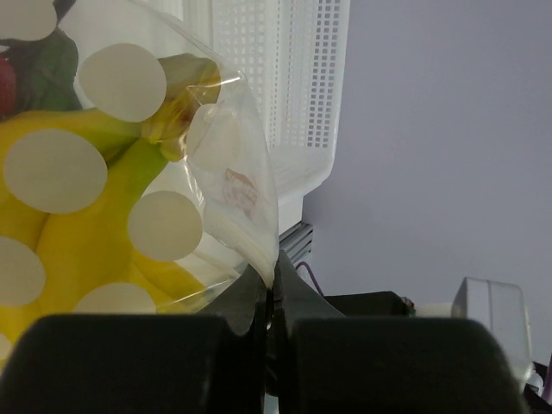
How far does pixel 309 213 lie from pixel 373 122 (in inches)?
11.18

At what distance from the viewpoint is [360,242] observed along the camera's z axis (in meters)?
0.858

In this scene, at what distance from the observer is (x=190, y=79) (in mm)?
137

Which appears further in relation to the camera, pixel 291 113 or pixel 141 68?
pixel 291 113

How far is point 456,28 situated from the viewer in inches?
25.54

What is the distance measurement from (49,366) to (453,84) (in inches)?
31.29

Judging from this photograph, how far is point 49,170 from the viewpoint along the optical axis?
4.68 inches

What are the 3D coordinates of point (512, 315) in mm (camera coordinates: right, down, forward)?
(105, 47, 148)

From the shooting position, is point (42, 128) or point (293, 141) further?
point (293, 141)

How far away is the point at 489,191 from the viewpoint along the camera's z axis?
0.695m

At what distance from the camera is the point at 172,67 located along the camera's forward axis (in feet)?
0.442

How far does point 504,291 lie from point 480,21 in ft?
2.222

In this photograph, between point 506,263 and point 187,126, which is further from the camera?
point 506,263

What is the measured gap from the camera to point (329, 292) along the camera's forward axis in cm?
93.7

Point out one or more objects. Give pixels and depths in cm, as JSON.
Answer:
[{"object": "yellow bananas", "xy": [78, 249], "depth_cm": 12.1}, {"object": "green leaf", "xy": [43, 73], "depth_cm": 12.4}]

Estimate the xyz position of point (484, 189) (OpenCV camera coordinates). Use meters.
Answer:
(0.434, -0.044, 0.699)

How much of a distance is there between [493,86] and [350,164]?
12.70 inches

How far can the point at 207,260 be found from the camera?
0.436 feet
